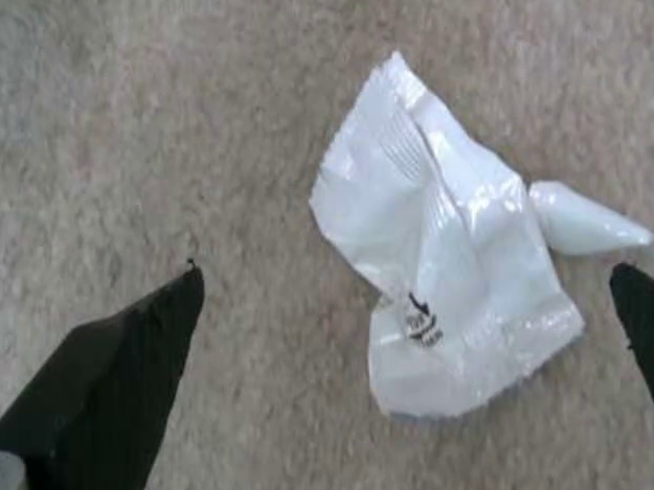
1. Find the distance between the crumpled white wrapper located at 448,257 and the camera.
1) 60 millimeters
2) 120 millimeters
2
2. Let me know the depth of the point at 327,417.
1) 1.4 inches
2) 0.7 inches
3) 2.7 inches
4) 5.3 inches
4
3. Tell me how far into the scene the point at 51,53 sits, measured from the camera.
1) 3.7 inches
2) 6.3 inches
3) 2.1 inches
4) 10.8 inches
2
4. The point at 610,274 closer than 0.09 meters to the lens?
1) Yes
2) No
2
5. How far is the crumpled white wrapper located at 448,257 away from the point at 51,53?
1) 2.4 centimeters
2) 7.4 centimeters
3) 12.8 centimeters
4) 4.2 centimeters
3
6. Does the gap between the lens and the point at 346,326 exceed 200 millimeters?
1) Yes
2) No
2
